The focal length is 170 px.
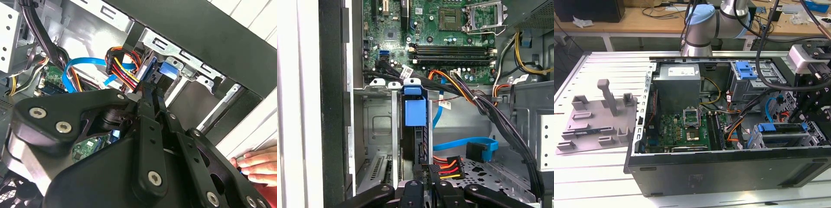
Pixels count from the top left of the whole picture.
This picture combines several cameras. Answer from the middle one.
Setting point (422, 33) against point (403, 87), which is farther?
point (422, 33)

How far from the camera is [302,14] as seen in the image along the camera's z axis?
315 millimetres

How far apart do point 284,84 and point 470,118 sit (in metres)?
0.361

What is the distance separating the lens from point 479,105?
263 millimetres

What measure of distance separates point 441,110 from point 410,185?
0.174 metres

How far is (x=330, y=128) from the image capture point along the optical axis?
0.151 m

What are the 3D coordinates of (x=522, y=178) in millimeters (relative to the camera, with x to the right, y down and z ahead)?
(163, 109, 258)

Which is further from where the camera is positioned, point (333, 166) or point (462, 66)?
point (462, 66)

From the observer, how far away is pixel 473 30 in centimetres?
31.8

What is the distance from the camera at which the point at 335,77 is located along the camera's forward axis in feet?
0.493

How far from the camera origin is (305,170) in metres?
0.322

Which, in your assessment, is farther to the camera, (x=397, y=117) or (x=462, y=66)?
(x=462, y=66)

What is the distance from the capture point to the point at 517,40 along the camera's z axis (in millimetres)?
310

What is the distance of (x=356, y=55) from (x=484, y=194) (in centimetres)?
24.4

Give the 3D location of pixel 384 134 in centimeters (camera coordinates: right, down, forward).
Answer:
(-5.7, 5.3, 32.4)

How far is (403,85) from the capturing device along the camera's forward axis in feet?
0.564

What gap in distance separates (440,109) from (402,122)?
106mm
